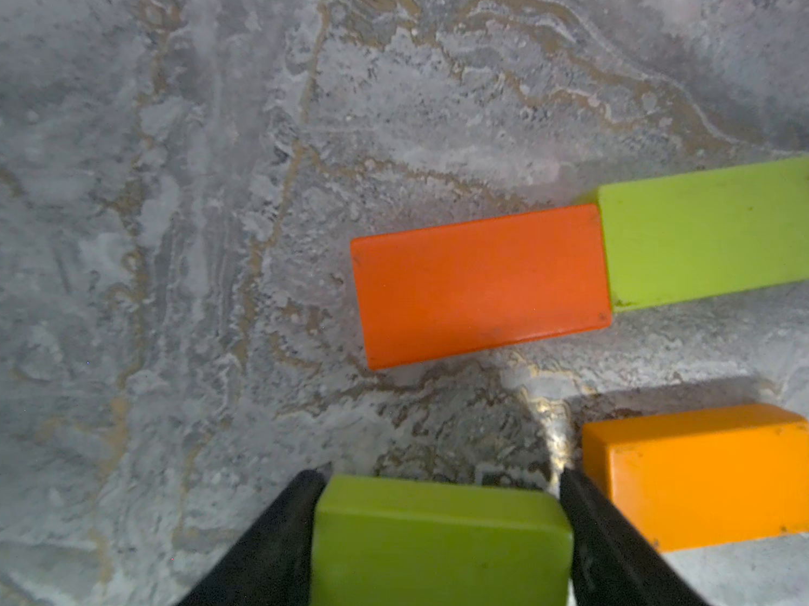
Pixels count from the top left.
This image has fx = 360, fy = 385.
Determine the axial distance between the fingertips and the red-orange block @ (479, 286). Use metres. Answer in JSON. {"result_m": 0.013}
